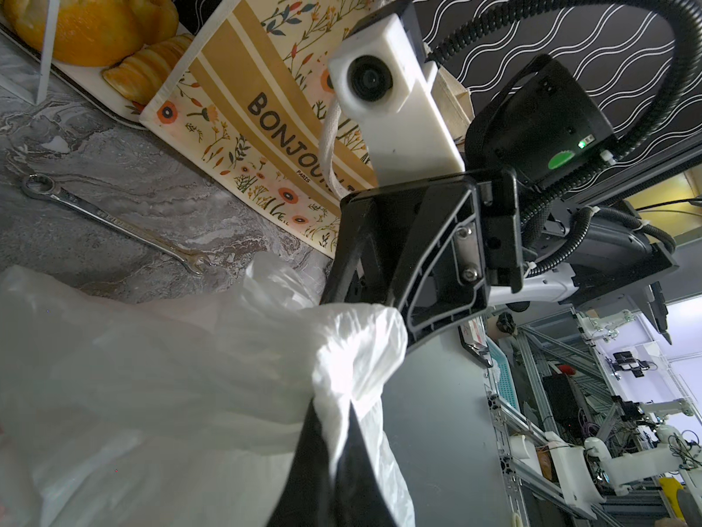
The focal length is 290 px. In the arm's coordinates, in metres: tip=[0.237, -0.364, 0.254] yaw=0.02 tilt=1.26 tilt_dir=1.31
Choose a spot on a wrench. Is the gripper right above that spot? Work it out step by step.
Wrench: at (104, 214)
Going straight down, the gripper lands at: (129, 474)
Offset right in the picture ≈ -0.102 m
Offset up in the picture ≈ 0.197 m
Picture right, in the arm's axes = (cos(yaw), sin(yaw)) = (cos(0.02), sin(0.02)) = (1.000, 0.020)
Picture up, in the arm's axes = (-sin(yaw), cos(yaw)) = (-0.020, 1.000)
Move = offset right * picture right + offset up * picture up = -0.102 * (1.000, 0.020) + 0.197 * (-0.020, 1.000) = (-0.106, 0.195) m
Target = tip + move = (0.237, -0.364) + (-0.106, 0.195) = (0.131, -0.169) m
Distance to move = sqrt((-0.106)^2 + 0.195^2) = 0.222 m
Lined up (within 0.02 m)? 0.222 >= 0.02, so no
